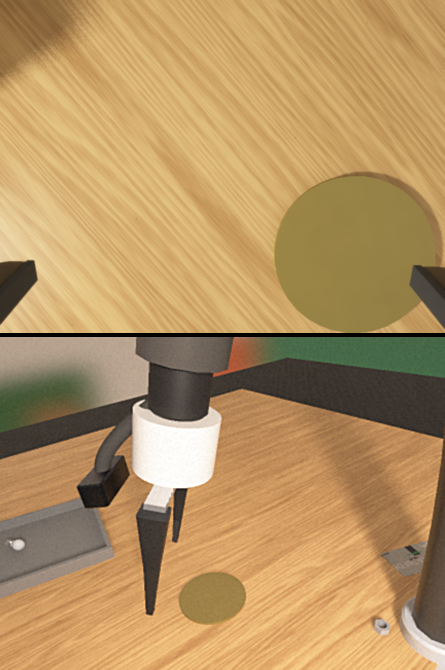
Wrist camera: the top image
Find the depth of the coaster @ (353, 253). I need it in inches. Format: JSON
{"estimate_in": 8.4}
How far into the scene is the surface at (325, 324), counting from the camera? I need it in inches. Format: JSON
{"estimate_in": 8.5}
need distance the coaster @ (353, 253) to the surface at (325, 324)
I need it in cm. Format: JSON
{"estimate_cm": 4.6}
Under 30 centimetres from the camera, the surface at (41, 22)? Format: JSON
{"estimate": true}
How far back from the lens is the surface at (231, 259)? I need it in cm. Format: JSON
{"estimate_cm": 22.0}
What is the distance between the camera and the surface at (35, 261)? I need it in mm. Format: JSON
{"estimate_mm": 223}
